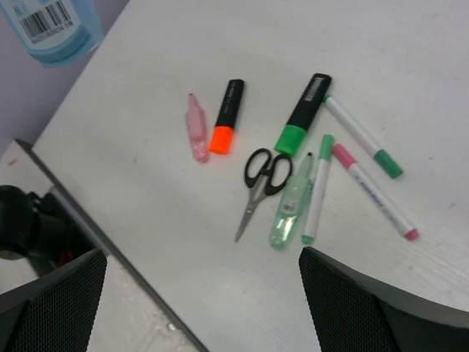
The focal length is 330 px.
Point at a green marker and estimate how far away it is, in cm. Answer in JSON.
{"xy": [293, 134], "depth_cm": 37.7}
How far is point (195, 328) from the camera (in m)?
0.386
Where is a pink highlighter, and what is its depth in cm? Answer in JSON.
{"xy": [196, 121], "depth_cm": 45.4}
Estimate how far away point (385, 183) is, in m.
0.330
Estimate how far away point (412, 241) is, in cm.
30.6
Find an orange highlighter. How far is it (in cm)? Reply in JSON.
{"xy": [224, 127], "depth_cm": 42.6}
